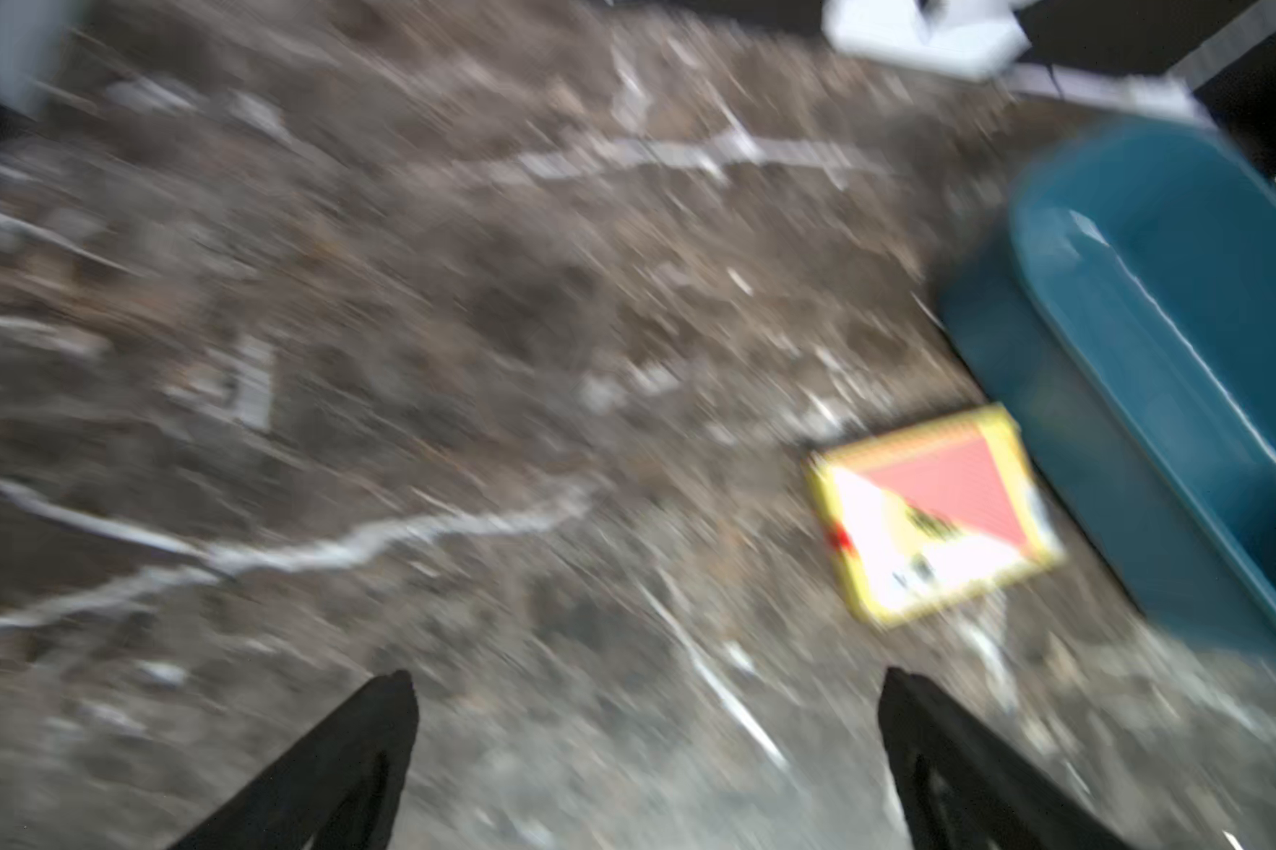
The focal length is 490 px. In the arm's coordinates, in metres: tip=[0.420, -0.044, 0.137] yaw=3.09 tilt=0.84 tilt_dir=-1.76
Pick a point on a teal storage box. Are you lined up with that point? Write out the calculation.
Teal storage box: pixel (1149, 311)
Going straight down, the gripper lands at: (608, 654)
Error right in the image ~ 0.320 m
Error up in the image ~ 0.174 m
Image right, in the arm's axes = (cos(yaw), sin(yaw)) = (cos(3.09), sin(3.09)) = (-0.999, 0.052)
Image up, in the arm's axes = (-sin(yaw), cos(yaw)) = (-0.052, -0.999)
Move = error right * image right + error up * image up = 0.320 * (-0.999, 0.052) + 0.174 * (-0.052, -0.999) = (-0.329, -0.157) m
New position = tip + move = (0.420, -0.044) + (-0.329, -0.157) = (0.091, -0.201) m
Length of the move = sqrt((-0.329)**2 + (-0.157)**2) = 0.365 m
Lined up (within 0.02 m)? 0.365 >= 0.02, so no
